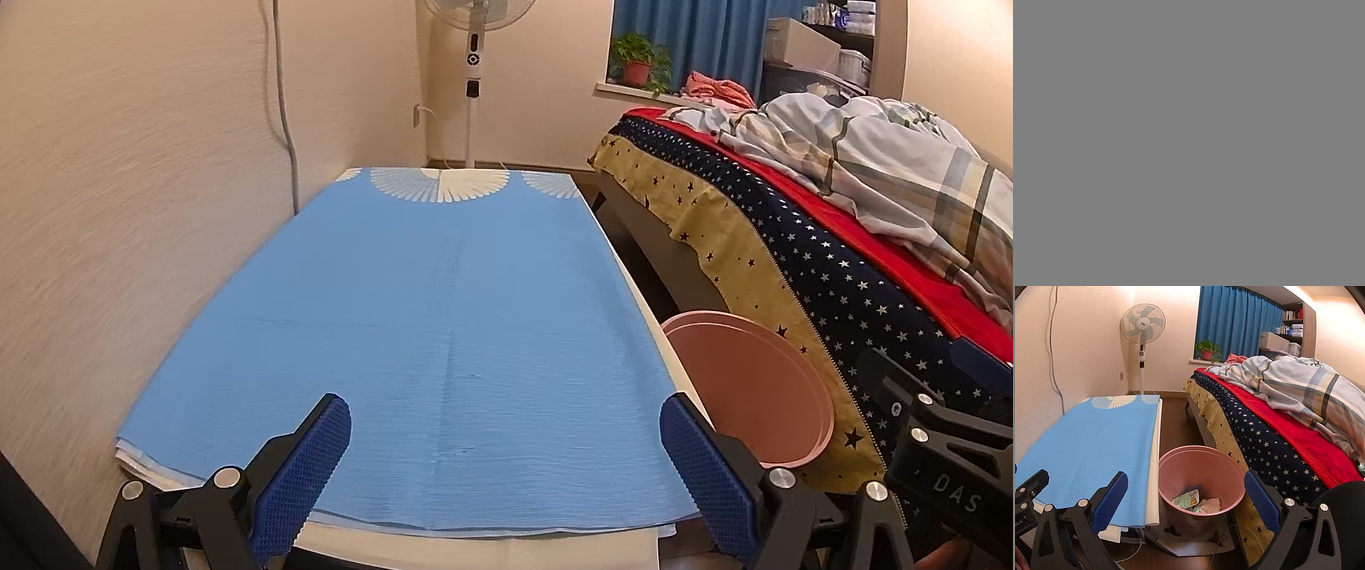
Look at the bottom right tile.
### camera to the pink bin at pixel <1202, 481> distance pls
0.507 m

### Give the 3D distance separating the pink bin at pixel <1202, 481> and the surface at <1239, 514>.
0.195 m

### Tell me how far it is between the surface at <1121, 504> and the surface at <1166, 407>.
1.330 m

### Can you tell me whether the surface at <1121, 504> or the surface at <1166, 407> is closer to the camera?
The surface at <1121, 504>

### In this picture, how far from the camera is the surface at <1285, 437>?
0.253 m

